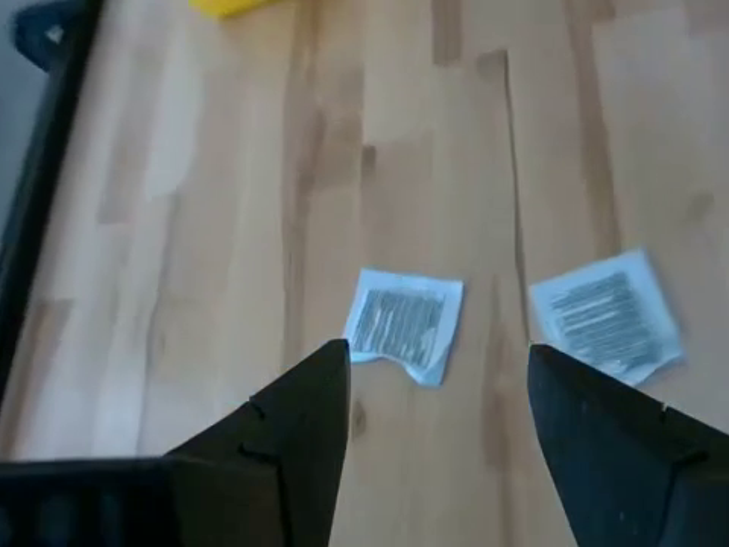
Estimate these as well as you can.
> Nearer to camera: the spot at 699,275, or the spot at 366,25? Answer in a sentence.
Measured from the camera, the closer of the spot at 699,275 and the spot at 366,25 is the spot at 699,275.
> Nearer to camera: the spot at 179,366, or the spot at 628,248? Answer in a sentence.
Measured from the camera, the closer of the spot at 179,366 and the spot at 628,248 is the spot at 628,248.
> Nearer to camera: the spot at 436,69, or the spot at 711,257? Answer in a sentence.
Measured from the camera, the closer of the spot at 436,69 and the spot at 711,257 is the spot at 711,257.
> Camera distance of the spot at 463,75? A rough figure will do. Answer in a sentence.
The spot at 463,75 sits 0.27 m from the camera.
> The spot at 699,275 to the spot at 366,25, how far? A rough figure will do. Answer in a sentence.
Between the spot at 699,275 and the spot at 366,25, the distance is 0.25 m.
